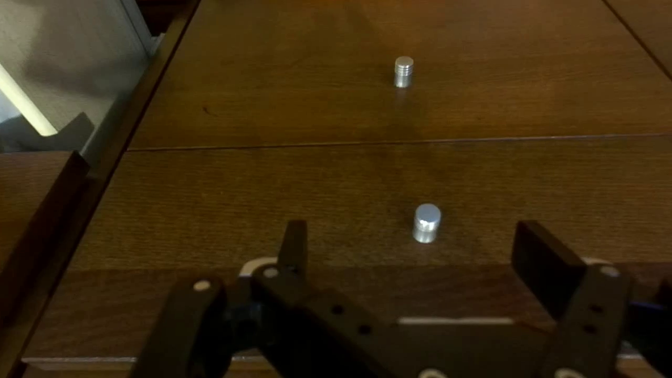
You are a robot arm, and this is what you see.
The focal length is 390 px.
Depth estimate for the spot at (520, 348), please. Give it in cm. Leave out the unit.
8.8

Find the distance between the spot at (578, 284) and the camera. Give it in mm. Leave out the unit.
116

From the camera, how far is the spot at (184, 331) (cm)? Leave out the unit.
9.1

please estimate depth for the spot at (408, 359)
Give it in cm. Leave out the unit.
7.4

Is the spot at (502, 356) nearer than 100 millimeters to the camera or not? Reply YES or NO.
YES

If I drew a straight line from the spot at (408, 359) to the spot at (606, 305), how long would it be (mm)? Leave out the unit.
55

